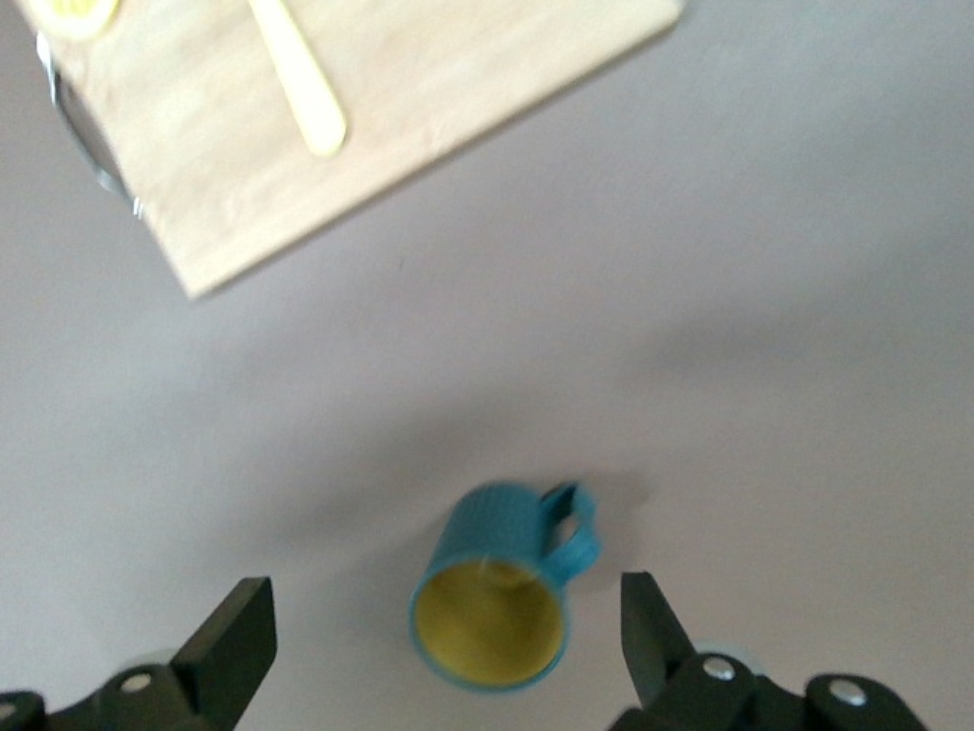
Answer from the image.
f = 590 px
how far left or right do the fingers have to go to be in line with the wooden cutting board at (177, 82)
a: right by 169 mm b: left by 169 mm
b

Calculate the tool-frame translation, excluding approach, that aligns the gripper with the cup.
a: right by 24 mm, down by 103 mm b: left by 24 mm, up by 103 mm c: left by 24 mm, down by 103 mm d: right by 24 mm, up by 103 mm
a

How much higher or lower than the tool line is the wooden cutting board, as seen by the wrist camera?
a: down by 203 mm b: up by 203 mm
b

What's the range from the camera to the cup?
a: 642 mm b: 119 mm c: 208 mm d: 366 mm
d

How far away along the pointing direction is the wooden cutting board from the gripper fingertips?
a: 422 mm b: 200 mm
b

